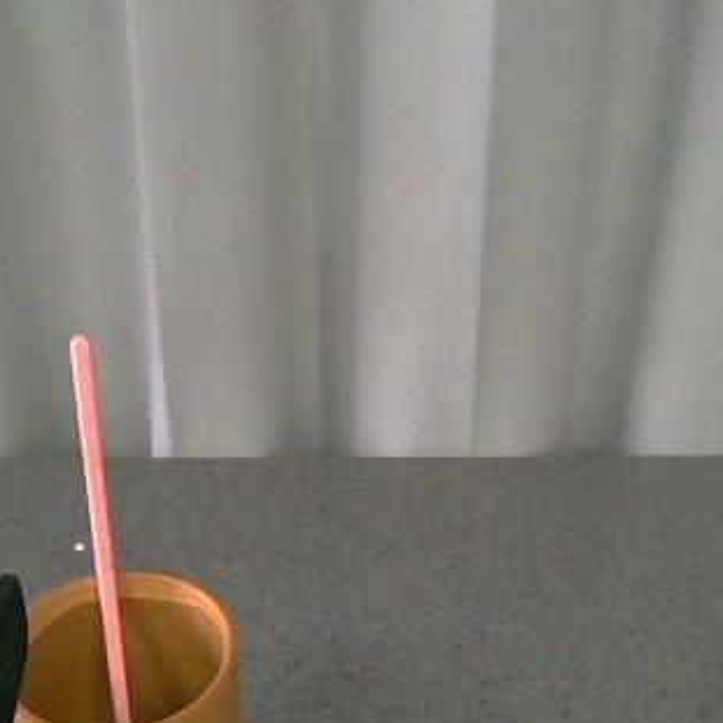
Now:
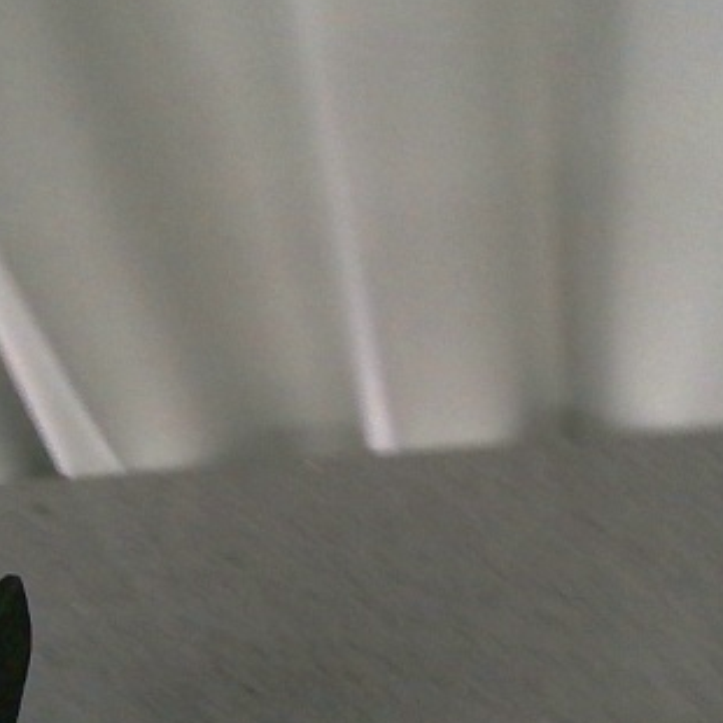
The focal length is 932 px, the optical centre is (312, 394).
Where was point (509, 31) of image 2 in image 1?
[279, 104]
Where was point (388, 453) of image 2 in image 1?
[167, 458]
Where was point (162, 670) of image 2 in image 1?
out of view
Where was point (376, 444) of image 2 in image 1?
[158, 450]
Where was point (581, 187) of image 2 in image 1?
[331, 240]
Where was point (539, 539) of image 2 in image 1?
[280, 519]
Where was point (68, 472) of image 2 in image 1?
out of view
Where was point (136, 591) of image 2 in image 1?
out of view
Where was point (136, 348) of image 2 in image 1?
out of view
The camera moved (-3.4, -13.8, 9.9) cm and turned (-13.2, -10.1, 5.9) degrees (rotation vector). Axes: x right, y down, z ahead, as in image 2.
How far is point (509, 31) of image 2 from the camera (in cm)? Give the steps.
In image 1: (279, 104)
Lens distortion: small
Corrected for the turn = (279, 104) rotated by (13.2, 10.1, -5.9) degrees = (405, -161)
Shift in y = -161 − 31 = -192 px
Pixels from centre = -161 − 394 = -555 px
Depth = (focal length × move down − pixels from centre × move ahead) ÷ shift = (932 × (-13.8) − (-555) × 9.9) ÷ (-192) = (-12861.6 − (-5494.5)) ÷ (-192) = -7367.1 ÷ (-192) = 38.4 cm
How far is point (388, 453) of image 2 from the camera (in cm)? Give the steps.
In image 1: (167, 458)
Lens distortion: small
Corrected for the turn = (167, 458) rotated by (13.2, 10.1, -5.9) degrees = (328, 248)
Shift in y = 248 − 453 = -205 px
Pixels from centre = 248 − 394 = -146 px
Depth = (focal length × move down − pixels from centre × move ahead) ÷ shift = (932 × (-13.8) − (-146) × 9.9) ÷ (-205) = (-12861.6 − (-1445.4)) ÷ (-205) = -11416.2 ÷ (-205) = 55.7 cm
